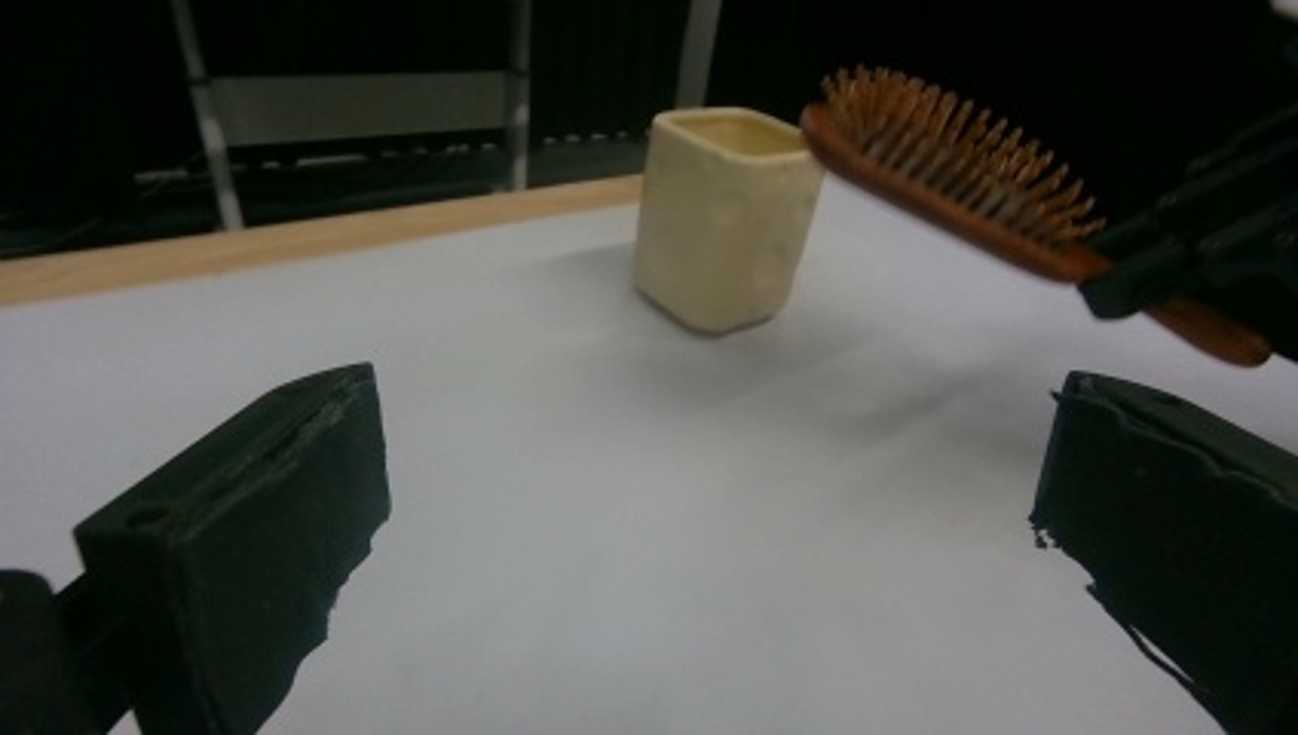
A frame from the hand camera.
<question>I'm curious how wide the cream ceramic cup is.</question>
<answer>approx. 0.094 m</answer>
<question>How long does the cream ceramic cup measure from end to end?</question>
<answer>approx. 0.144 m</answer>
